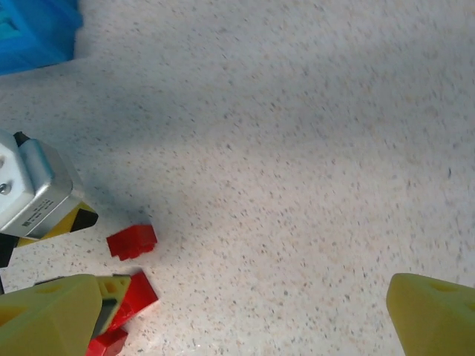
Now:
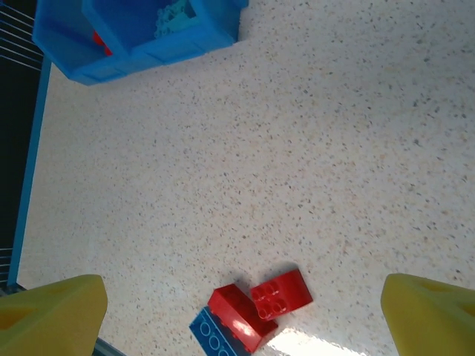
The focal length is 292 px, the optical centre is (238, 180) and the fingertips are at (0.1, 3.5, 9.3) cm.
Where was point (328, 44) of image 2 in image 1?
[157, 66]
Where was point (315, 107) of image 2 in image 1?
[149, 121]
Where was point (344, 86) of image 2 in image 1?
[171, 102]
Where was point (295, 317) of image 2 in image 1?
[143, 320]
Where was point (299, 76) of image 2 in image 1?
[133, 93]
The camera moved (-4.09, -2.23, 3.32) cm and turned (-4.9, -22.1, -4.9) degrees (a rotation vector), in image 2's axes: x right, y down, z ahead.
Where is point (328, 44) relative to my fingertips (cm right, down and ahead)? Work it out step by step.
Match in image 1: (157, 66)
Lens distortion: small
With the camera's turn undone = (157, 66) rotated by (4.9, 22.1, 4.9) degrees = (282, 37)
Parallax in x = 282 - 328 = -46 px
Pixels from centre = 282 - 238 = 44 px
Depth = (focal length * move right - pixels from centre * move ahead) / parallax = (292 * (-4.09) - 44 * 3.32) / (-46) = (-1194.28 - 146.08) / (-46) = -1340.36 / (-46) = 29.1 cm
Right of the camera: about 9.1 cm
Down from the camera: about -13.8 cm
Offset = (right, down, depth) - fingertips = (9.1, -13.8, 29.1) - (0.1, 3.5, 9.3) = (9.0, -17.3, 19.8) cm
Between the fingers? no
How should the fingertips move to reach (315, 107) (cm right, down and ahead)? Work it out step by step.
Match in image 1: (149, 121)
Lens distortion: small
With the camera's turn undone = (149, 121) rotated by (4.9, 22.1, 4.9) degrees = (270, 94)
Parallax in x = 270 - 315 = -45 px
Pixels from centre = 270 - 238 = 32 px
Depth = (focal length * move right - pixels from centre * move ahead) / parallax = (292 * (-4.09) - 32 * 3.32) / (-45) = (-1194.28 - 106.24) / (-45) = -1300.52 / (-45) = 28.9 cm
Right of the camera = (x - centre x) * depth / focal length = (315 - 238) * 28.9 / 292 = 7.6 cm
Down from the camera = (y - centre y) * depth / focal length = (107 - 180) * 28.9 / 292 = -7.2 cm
Offset = (right, down, depth) - fingertips = (7.6, -7.2, 28.9) - (0.1, 3.5, 9.3) = (7.5, -10.7, 19.6) cm
Between the fingers? no
